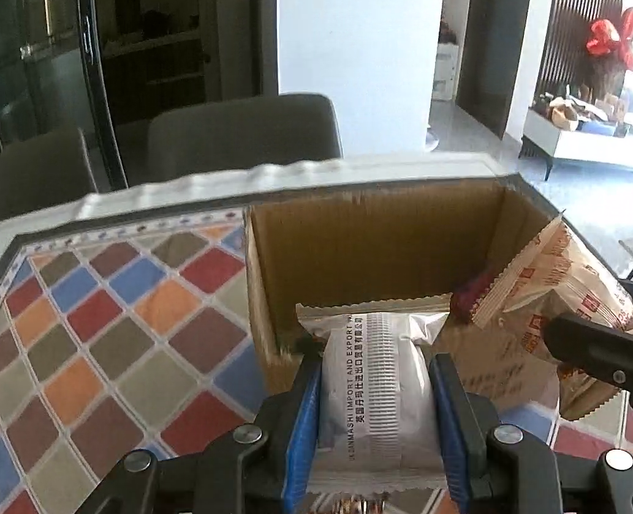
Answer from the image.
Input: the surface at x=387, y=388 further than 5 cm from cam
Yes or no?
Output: yes
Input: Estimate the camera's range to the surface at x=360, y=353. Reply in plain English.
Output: 10.5 cm.
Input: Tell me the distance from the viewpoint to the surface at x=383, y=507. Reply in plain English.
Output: It's roughly 23.8 cm from the lens.
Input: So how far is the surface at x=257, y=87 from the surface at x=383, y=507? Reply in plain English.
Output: I get 139.8 cm.
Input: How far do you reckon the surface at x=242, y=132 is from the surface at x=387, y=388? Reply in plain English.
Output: Roughly 65.5 cm in a straight line.
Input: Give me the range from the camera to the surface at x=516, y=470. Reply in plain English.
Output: 5.9 cm, roughly.
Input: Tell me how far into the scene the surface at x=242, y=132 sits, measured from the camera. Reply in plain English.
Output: The surface at x=242, y=132 sits about 67.2 cm away.
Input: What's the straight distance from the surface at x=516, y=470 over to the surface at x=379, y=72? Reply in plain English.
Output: Approximately 144.9 cm.
